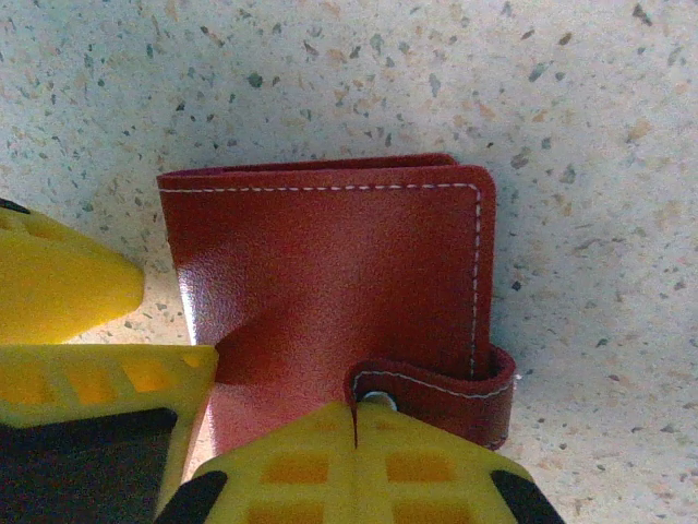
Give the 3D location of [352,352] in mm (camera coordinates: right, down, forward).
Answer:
(1, 19, 97)

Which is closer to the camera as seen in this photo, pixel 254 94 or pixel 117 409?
pixel 117 409

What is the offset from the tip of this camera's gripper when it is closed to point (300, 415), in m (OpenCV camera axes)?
(-0.014, 0.003, 0.016)

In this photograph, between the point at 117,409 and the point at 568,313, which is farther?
the point at 568,313

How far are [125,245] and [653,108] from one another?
13.7cm

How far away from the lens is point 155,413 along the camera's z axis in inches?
3.01

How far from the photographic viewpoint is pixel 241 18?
0.097 meters

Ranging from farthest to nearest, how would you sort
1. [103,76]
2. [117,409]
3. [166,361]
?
[103,76] → [166,361] → [117,409]

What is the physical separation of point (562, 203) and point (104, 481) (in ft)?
0.321

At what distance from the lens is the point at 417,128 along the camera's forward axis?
0.092 metres

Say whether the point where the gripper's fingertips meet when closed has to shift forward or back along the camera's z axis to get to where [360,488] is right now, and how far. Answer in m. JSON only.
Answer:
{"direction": "back", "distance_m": 0.034}

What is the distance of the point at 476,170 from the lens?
78mm

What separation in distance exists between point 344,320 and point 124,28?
0.303 feet

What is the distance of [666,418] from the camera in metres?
0.094

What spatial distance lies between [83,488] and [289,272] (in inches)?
2.07

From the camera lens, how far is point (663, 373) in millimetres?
91

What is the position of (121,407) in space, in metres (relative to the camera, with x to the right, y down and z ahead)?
(-0.040, 0.024, 0.073)

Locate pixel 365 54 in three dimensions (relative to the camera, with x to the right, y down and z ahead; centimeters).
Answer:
(0.3, -4.5, 9.1)

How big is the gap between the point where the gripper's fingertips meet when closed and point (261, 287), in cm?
3.7

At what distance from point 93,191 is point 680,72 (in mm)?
146

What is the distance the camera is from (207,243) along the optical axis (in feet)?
0.326

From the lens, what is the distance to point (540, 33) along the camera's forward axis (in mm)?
79

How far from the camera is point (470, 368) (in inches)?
3.54

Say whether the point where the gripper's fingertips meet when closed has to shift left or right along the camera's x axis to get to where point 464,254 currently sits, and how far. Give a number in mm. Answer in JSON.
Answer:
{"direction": "right", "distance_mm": 21}

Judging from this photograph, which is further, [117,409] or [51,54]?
[51,54]

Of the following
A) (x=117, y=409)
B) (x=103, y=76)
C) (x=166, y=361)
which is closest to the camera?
(x=117, y=409)

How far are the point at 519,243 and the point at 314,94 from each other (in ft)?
0.186
